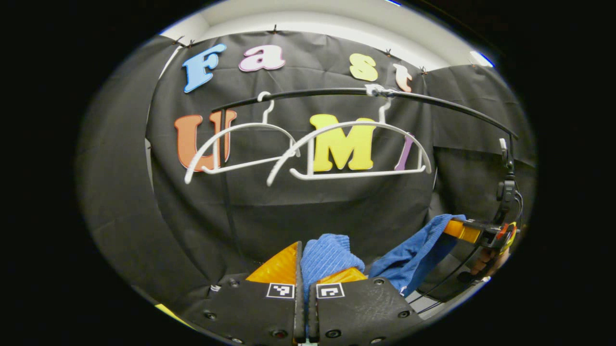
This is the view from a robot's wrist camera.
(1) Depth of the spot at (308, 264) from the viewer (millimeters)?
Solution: 92
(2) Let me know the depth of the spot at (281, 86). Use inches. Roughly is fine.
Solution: 22
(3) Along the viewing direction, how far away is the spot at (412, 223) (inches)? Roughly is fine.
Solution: 32
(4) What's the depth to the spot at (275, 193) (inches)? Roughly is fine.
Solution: 26
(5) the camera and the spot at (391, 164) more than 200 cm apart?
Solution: No
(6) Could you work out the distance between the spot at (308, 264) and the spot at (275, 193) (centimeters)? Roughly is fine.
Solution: 58
